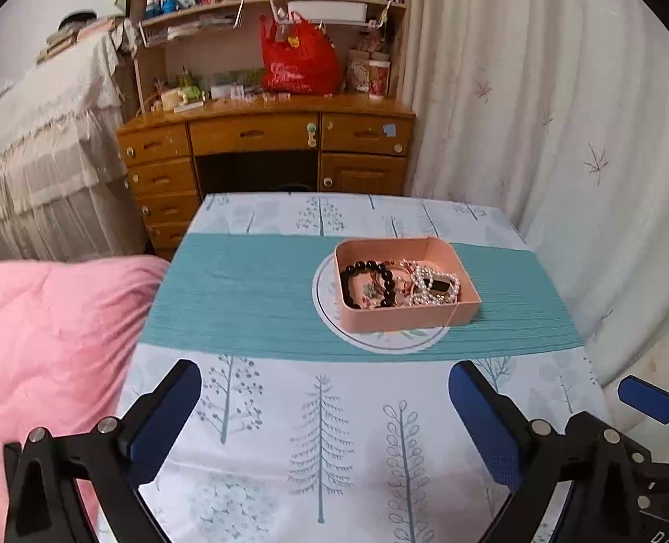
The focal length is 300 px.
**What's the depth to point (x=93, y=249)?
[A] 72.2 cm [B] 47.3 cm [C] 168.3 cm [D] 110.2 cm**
D

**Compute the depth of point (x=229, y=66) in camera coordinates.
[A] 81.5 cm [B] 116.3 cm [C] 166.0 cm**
B

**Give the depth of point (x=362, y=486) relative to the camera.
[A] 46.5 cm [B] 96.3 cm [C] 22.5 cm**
C

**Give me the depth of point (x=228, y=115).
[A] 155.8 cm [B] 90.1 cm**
B

